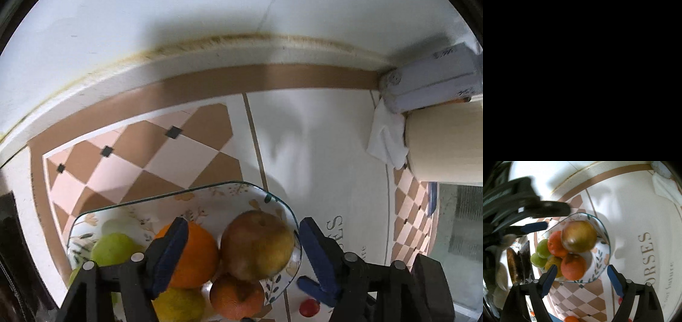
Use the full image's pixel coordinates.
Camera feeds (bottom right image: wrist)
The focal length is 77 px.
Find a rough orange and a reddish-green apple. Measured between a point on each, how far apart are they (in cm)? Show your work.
Rough orange: at (574, 266), depth ≈ 13.3 cm
Reddish-green apple: at (579, 235), depth ≈ 11.2 cm
Offset in the image plane ≈ 5.3 cm
Depth offset = 13.3 - 11.2 = 2.1 cm
Straight-line distance = √(offset in the image plane² + depth offset²) = √(5.3² + 2.1²) = 5.7 cm
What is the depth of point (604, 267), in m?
0.129
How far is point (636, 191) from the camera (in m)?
0.110
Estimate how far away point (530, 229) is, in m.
0.121
